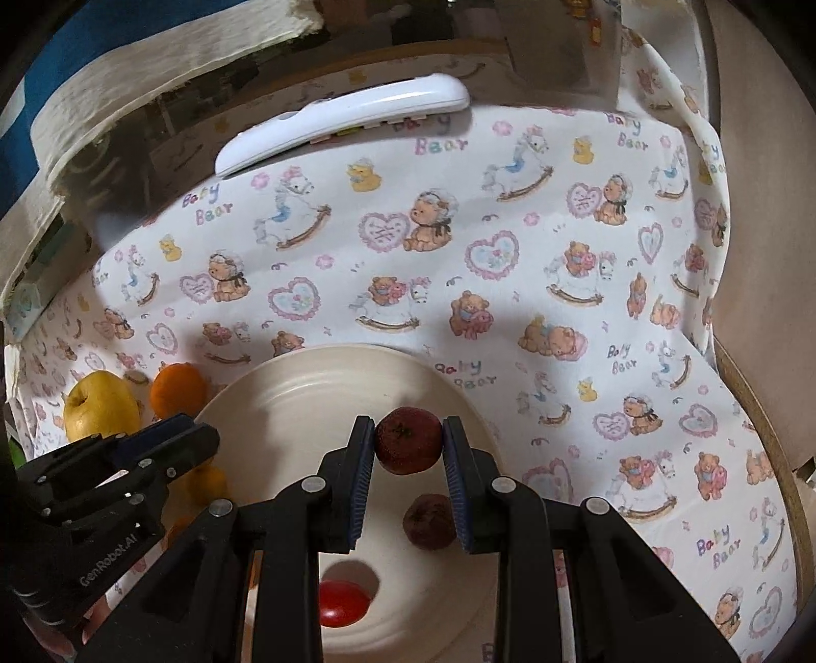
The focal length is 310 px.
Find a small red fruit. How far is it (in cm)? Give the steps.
Position in the image: (409, 433)
Edges: (408, 406), (408, 474)
Apparent span = 474 - 406 = 68 px
Real span ≈ 2.7 cm
Distance from the camera = focal length × real span / apparent span = 310 × 2.7 / 68 = 12.3 cm
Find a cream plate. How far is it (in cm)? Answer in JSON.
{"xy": [293, 410], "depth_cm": 18.5}
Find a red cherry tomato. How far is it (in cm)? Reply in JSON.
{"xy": [344, 604], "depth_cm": 9.4}
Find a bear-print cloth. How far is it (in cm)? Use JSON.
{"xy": [542, 254], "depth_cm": 18.7}
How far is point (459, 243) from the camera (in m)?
0.18
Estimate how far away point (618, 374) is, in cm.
20.0
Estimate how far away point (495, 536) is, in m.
0.07
